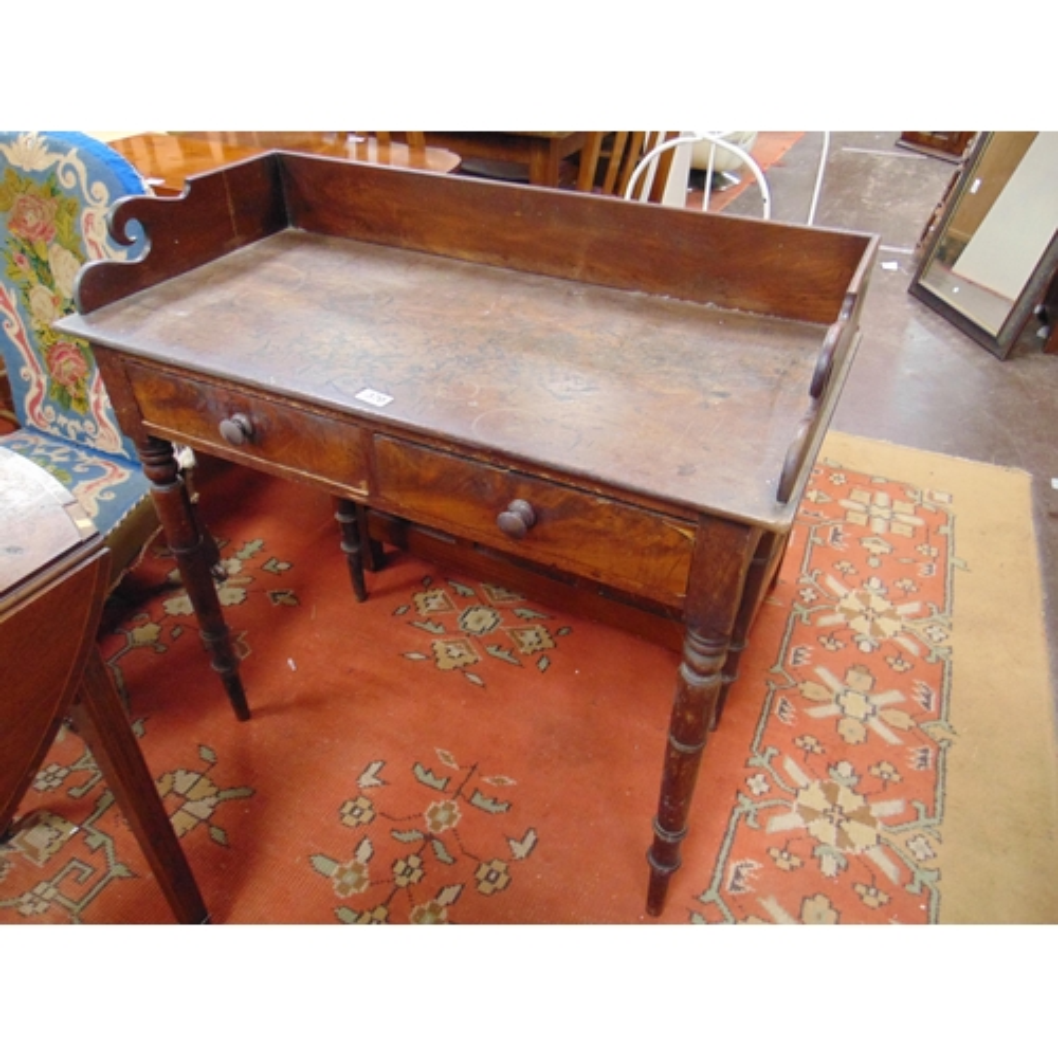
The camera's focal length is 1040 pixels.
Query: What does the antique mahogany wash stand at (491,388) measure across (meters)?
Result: 1.004m
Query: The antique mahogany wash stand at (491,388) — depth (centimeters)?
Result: 130.5cm
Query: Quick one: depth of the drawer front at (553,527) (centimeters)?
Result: 124.4cm
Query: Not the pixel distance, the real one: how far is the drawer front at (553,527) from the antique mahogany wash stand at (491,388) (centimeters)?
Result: 20.0cm
